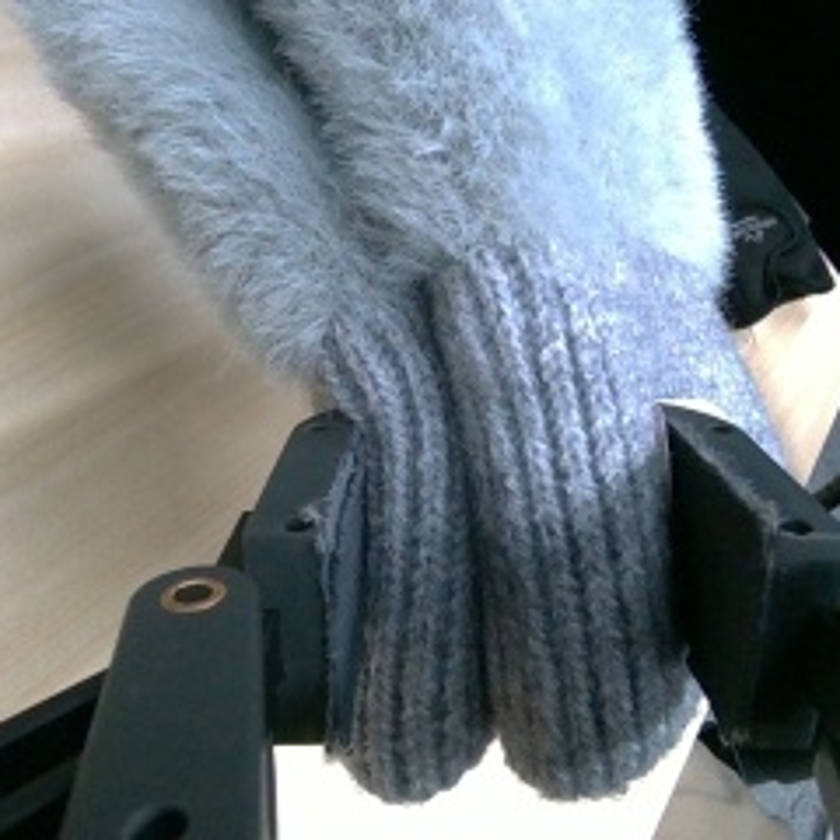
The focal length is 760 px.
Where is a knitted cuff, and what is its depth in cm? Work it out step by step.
Pixel: (572, 344)
Endpoints: (580, 254), (656, 762)
Apparent size = sqrt((656 - 580)^2 + (762 - 254)^2) = 514 px
Actual size: about 6.1 cm
Depth = focal length * actual size / apparent size = 760 * 6.1 / 514 = 9.0 cm
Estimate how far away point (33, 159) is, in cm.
19.7
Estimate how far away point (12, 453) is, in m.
0.169
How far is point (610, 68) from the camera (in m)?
0.106
